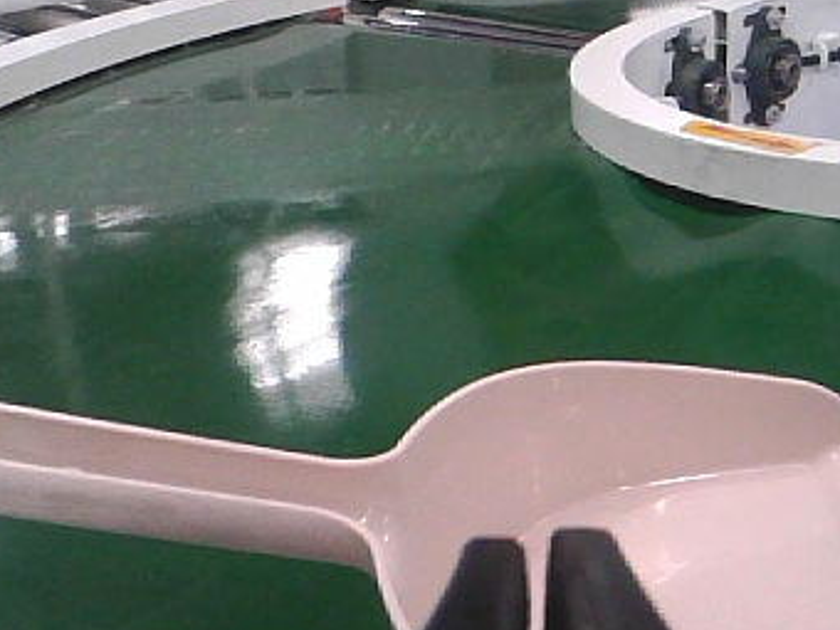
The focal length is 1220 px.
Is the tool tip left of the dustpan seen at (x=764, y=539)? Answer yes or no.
Yes
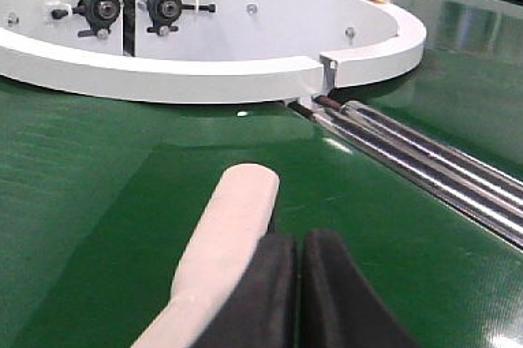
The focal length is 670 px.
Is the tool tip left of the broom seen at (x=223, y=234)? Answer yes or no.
No
